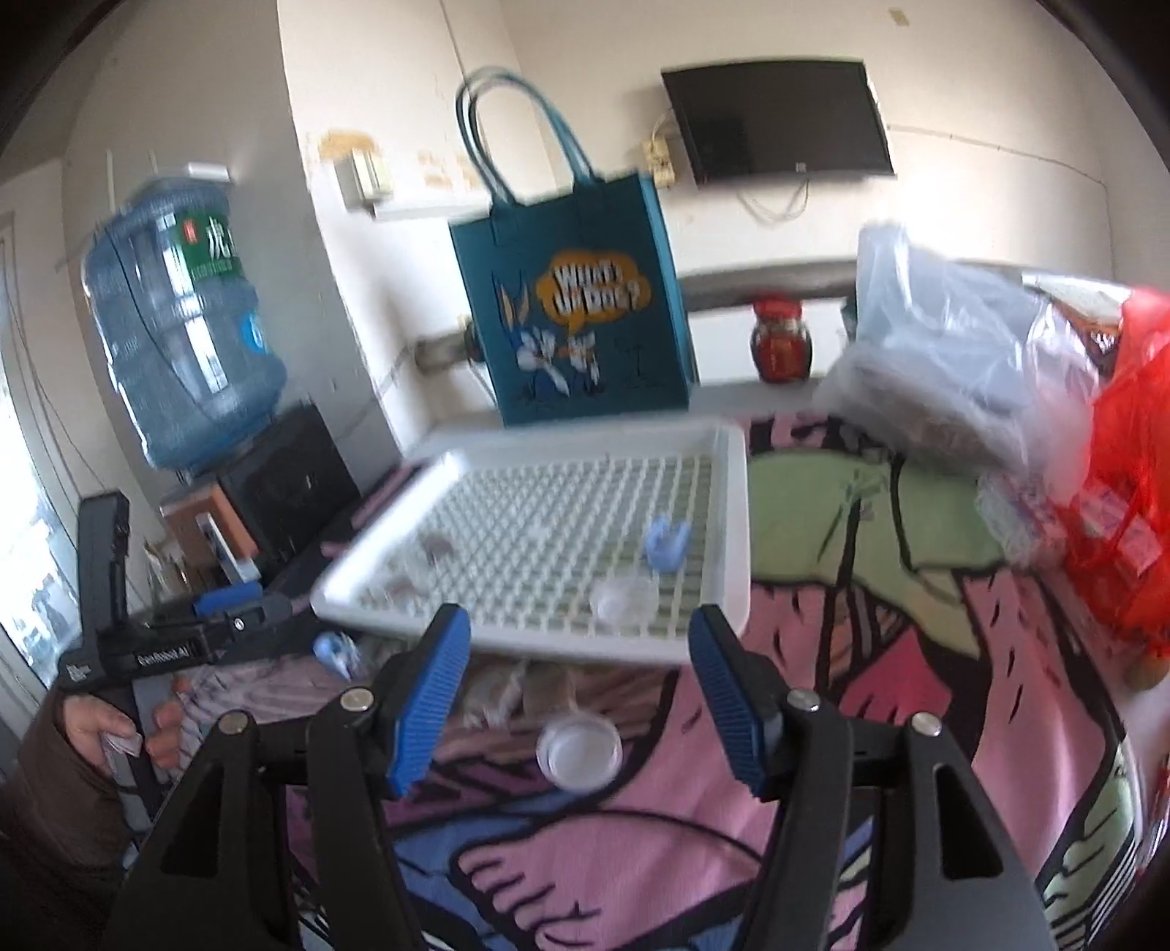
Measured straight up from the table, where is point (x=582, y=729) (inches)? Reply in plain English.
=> Point (x=582, y=729) is 0.0 inches above the table.
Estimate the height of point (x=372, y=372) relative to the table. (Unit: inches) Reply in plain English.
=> Point (x=372, y=372) is 5.1 inches above the table.
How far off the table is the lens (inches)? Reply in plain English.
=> The lens's height over the table is 8.0 inches.
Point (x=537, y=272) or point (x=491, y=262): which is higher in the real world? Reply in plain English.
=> Of point (x=537, y=272) and point (x=491, y=262), point (x=491, y=262) is higher.
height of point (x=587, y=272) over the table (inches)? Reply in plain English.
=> Measured up from the table, point (x=587, y=272) is at 6.8 inches.
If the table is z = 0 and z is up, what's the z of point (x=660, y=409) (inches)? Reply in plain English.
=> Relative to the table, the height of point (x=660, y=409) is 0.0 inches.
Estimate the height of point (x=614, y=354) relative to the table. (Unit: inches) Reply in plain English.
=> Measured up from the table, point (x=614, y=354) is at 2.7 inches.
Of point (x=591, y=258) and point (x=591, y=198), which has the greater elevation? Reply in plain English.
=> Of point (x=591, y=258) and point (x=591, y=198), point (x=591, y=198) is higher.
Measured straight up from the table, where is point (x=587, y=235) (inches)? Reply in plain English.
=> Measured up from the table, point (x=587, y=235) is at 8.6 inches.
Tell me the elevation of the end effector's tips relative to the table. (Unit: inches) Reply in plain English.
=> The tool tip's height over the table is 4.3 inches.
